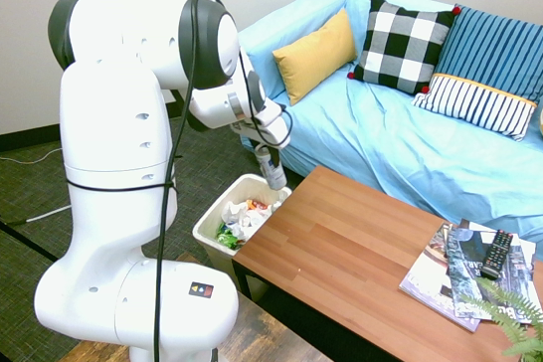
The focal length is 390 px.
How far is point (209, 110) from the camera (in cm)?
83.5
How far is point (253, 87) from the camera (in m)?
0.837
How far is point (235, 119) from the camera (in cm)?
87.0
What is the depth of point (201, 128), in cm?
85.7
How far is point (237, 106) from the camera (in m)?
0.843
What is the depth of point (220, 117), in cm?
85.0
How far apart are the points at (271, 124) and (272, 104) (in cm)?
5.1
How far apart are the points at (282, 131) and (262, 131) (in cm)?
5.9
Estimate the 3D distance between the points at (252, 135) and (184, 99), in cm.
32.2
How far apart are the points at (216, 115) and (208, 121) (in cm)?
2.2
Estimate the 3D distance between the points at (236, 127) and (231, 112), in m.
0.235
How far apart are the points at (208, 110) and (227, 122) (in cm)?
5.2
